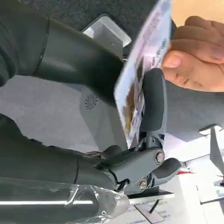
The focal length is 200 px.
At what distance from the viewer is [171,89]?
6.661 feet

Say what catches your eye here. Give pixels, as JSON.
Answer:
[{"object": "printed card", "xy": [141, 69]}]

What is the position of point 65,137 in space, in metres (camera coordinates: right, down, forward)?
(-0.570, 0.317, 2.645)

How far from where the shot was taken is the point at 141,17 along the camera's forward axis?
1245 mm

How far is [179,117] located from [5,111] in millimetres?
2007

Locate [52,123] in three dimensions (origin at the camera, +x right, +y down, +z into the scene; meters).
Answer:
(-0.632, 0.124, 2.278)

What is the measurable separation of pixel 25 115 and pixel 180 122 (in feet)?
6.43

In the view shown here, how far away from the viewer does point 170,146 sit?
387.4 centimetres

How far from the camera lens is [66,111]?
208.6 centimetres

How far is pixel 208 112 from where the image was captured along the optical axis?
2.69 m

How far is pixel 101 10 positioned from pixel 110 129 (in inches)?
27.62

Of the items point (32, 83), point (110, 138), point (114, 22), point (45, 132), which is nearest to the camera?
point (110, 138)

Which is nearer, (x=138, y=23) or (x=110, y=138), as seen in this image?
(x=110, y=138)

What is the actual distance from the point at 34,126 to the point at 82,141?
2.416 ft

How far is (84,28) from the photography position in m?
1.26

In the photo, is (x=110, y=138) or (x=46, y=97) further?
(x=46, y=97)

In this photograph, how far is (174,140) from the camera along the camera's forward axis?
139.70 inches

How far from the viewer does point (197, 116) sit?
9.052 ft
